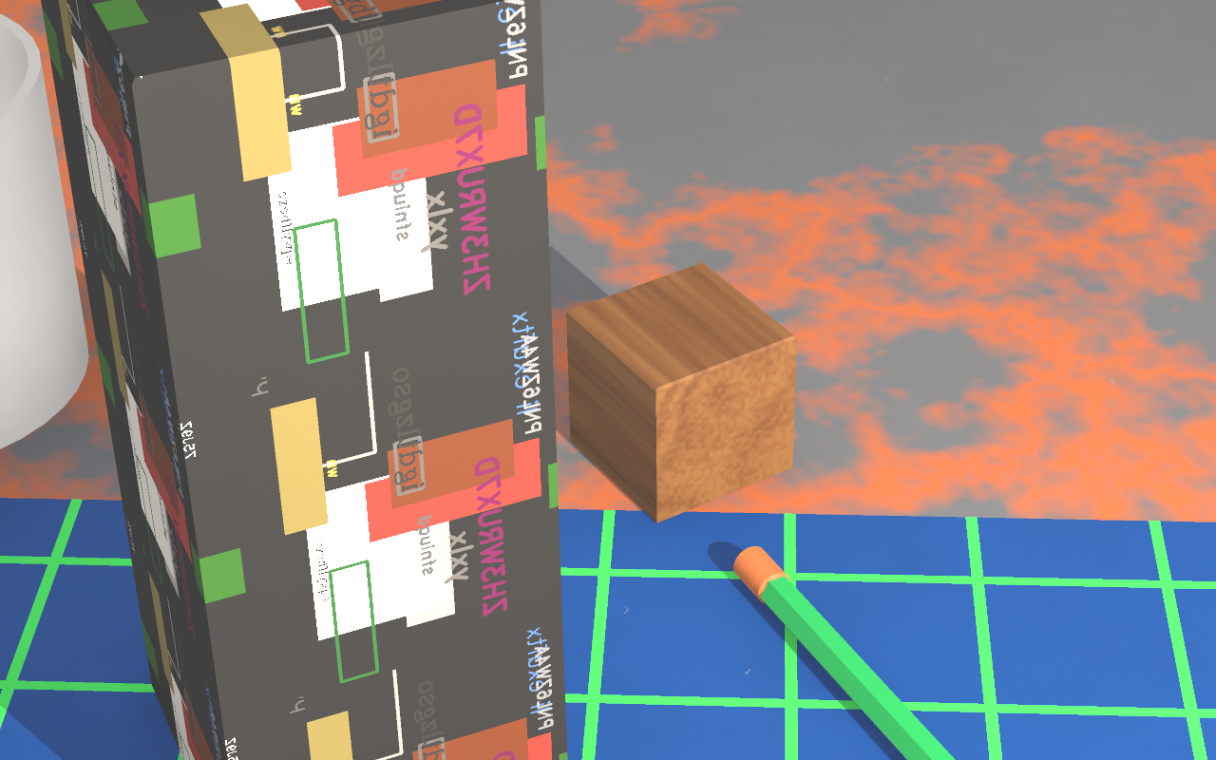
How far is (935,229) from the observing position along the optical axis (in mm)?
717

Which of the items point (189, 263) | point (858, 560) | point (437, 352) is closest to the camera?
point (189, 263)

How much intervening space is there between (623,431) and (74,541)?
0.134 meters

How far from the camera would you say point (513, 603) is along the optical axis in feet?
1.605

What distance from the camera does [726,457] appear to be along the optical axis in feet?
2.005

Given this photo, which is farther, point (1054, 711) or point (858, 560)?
point (858, 560)

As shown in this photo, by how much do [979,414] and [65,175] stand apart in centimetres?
28.5

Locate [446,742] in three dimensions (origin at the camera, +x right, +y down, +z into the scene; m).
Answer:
(-0.032, 0.072, 0.502)

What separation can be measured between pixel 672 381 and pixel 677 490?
0.032m

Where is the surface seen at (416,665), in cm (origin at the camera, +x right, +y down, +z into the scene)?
(-3.7, 5.5, 48.8)

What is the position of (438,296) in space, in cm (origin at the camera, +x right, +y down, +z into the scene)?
(-3.0, -1.5, 44.3)

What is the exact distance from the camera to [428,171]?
0.428 metres

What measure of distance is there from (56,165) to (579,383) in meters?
0.143

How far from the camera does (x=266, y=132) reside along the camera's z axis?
41.2cm

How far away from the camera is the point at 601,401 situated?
2.014 ft

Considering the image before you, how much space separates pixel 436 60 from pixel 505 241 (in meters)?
0.039

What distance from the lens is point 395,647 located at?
0.483 m

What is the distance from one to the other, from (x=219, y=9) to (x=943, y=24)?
441mm

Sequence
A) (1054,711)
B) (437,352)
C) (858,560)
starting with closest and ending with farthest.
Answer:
(437,352) → (1054,711) → (858,560)

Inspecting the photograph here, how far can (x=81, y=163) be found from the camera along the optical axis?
18.51 inches

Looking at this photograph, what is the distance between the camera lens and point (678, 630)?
0.578 metres

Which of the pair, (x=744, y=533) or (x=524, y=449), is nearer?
(x=524, y=449)

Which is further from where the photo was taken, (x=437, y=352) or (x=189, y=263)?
(x=437, y=352)
